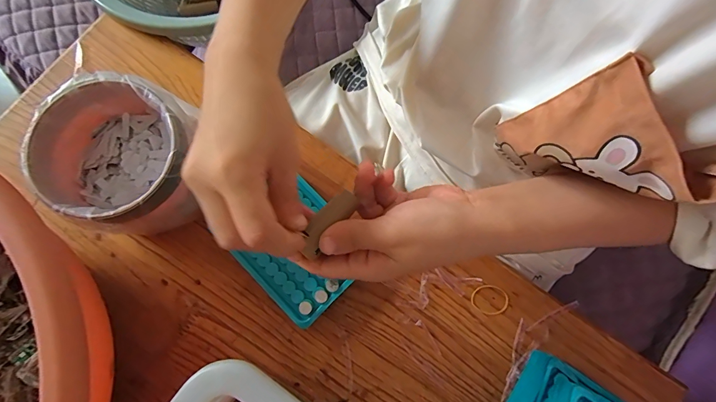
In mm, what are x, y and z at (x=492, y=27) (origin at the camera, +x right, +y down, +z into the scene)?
(95, -122, 263)

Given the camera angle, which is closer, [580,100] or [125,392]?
[580,100]

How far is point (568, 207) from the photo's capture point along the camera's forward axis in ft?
0.821

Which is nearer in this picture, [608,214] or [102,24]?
[608,214]

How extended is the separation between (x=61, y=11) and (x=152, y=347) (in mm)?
476

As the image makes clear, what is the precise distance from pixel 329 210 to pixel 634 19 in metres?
0.190

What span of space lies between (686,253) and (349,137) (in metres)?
0.306

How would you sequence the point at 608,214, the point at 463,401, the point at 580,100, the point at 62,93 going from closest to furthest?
the point at 580,100
the point at 608,214
the point at 62,93
the point at 463,401

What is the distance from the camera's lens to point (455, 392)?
340 millimetres

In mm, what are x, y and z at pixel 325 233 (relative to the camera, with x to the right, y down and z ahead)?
(-20, 20, 232)

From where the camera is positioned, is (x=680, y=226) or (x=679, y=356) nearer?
(x=680, y=226)

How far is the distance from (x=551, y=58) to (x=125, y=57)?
16.26 inches

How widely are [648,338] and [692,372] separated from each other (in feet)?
0.203

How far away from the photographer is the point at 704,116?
0.607 ft

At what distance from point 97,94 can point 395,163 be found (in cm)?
28.0

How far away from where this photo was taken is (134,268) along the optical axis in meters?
0.355

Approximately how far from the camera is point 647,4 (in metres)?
0.175

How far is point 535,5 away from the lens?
0.227 metres

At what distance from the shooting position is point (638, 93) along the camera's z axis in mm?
188

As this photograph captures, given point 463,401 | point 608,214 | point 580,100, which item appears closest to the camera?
point 580,100

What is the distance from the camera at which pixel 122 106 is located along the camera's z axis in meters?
0.333

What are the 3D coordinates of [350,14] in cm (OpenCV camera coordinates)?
(-1.0, -26.0, 52.0)

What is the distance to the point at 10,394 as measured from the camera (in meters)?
0.297
